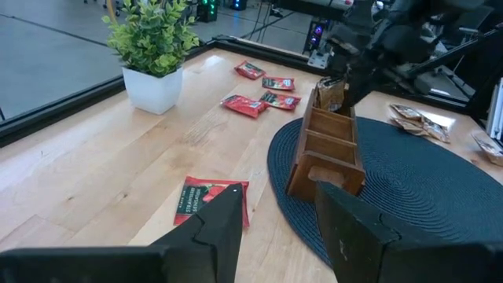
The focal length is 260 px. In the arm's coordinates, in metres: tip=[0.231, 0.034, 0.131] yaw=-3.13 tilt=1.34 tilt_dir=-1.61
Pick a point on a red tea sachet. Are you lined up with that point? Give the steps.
Red tea sachet: pixel (281, 101)
Where the gripper would land if it went straight down: below the picture
Offset right in the picture ≈ 0.071 m
Offset up in the picture ≈ 0.397 m
Picture right, in the arm's axes = (cos(yaw), sin(yaw)) = (cos(-3.13), sin(-3.13)) = (-1.000, -0.012)
Picture up, in the arm's axes = (-sin(yaw), cos(yaw)) = (0.012, -1.000)
Move = offset right × picture right + offset up × picture up = 0.071 × (-1.000, -0.012) + 0.397 × (0.012, -1.000) = (-0.066, -0.398) m
Target = tip + move = (0.231, 0.034) + (-0.066, -0.398) = (0.165, -0.364) m
Distance to move = √((-0.066)² + (-0.398)²) = 0.403 m
Lined up (within 0.02 m)? 0.403 ≥ 0.02, so no
